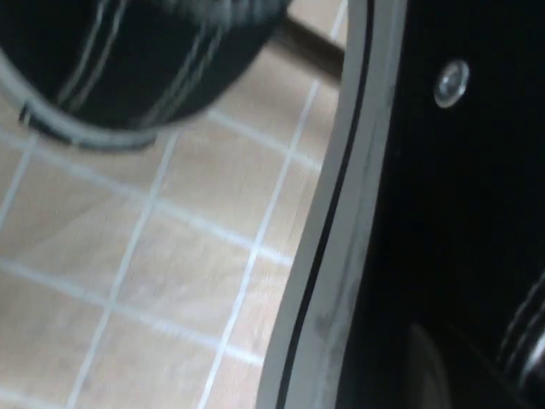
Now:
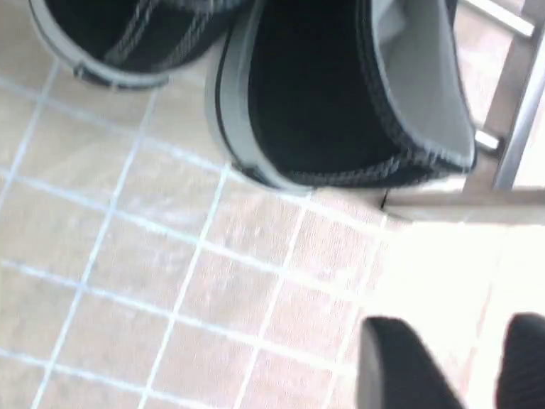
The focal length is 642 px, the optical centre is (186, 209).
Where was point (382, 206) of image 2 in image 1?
hidden
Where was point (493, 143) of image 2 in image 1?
out of view
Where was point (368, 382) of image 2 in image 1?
on the gripper
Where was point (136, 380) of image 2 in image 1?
out of view
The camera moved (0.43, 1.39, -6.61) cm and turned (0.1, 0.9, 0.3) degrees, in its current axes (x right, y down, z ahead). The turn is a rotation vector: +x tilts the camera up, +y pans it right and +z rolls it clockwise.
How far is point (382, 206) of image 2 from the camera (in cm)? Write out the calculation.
In image 1: hidden, so can't triangulate
Depth ≈ 35.1 cm
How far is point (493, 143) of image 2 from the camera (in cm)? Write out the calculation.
In image 1: out of view, so can't triangulate
Depth ≈ 37.7 cm
